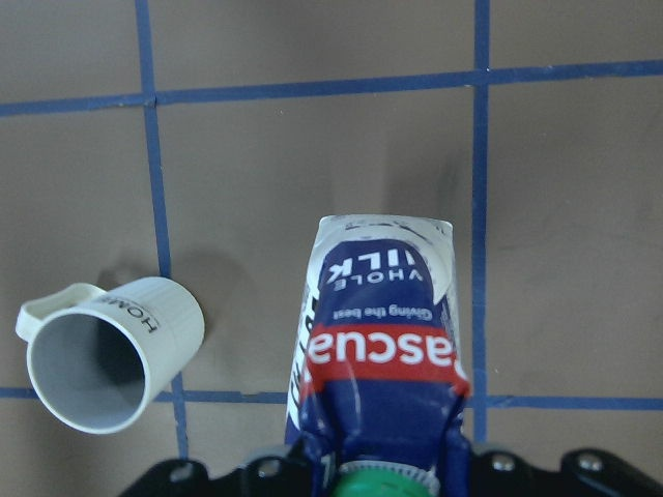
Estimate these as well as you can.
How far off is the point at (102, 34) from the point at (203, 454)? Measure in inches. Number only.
13.6
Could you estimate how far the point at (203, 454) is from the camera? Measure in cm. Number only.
41.3
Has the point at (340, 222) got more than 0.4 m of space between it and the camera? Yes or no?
no
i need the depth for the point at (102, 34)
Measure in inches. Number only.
14.1
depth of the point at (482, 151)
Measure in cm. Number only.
34.0
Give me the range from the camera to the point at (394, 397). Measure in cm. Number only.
12.1
